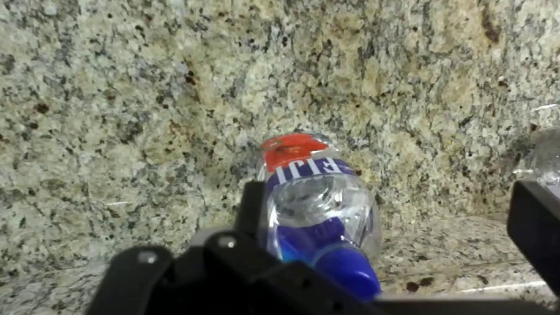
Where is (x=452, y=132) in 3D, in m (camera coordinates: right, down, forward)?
(0.149, -0.022, 0.378)

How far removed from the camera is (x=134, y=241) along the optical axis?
0.374 m

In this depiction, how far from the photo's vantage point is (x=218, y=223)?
14.89 inches

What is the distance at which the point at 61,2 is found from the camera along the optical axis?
31.3 cm

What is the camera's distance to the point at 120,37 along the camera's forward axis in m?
0.324

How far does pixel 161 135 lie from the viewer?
350mm

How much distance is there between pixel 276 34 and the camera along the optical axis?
0.336 metres

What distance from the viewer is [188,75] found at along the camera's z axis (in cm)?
33.8

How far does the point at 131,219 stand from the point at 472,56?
12.06 inches

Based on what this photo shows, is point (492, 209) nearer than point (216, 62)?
No

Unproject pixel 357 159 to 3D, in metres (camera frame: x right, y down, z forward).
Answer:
(0.065, 0.002, 0.376)

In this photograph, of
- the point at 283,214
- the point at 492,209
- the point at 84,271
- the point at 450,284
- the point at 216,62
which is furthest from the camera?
the point at 492,209

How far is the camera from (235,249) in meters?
0.114

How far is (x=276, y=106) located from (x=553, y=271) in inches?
9.86

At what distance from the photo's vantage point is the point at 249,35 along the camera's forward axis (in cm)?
33.4

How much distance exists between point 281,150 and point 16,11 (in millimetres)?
200

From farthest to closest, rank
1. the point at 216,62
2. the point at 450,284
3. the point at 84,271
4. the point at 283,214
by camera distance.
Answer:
1. the point at 84,271
2. the point at 216,62
3. the point at 450,284
4. the point at 283,214

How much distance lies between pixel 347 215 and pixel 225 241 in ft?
0.444

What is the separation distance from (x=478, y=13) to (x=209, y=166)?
0.246m

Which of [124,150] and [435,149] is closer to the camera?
[124,150]

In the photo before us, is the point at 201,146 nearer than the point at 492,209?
Yes

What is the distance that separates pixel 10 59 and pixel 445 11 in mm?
319

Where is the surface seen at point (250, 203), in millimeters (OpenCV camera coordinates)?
(-9, 14, 140)
